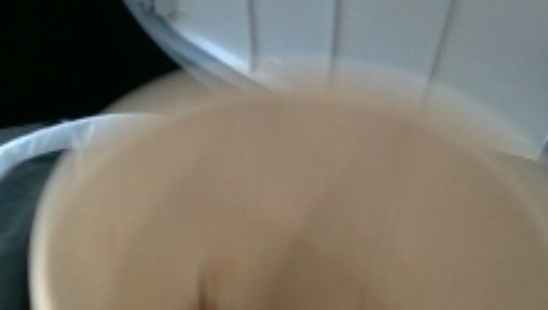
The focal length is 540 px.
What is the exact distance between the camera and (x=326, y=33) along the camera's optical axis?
17.4 cm

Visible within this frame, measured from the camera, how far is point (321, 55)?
0.183 m

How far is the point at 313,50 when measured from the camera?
0.601 ft

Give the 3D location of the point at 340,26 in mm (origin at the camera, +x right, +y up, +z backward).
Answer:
(20, 40, -169)

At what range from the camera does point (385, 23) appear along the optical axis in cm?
15.9

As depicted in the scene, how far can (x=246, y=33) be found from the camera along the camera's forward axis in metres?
0.196

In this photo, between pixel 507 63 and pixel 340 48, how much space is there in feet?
0.166

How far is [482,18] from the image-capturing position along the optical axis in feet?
0.459

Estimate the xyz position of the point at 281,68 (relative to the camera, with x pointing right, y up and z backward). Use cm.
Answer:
(0.2, 3.2, -20.0)

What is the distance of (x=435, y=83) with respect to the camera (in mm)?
165

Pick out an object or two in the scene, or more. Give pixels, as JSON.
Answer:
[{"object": "paper cup", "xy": [323, 269]}]

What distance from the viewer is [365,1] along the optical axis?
0.157 metres
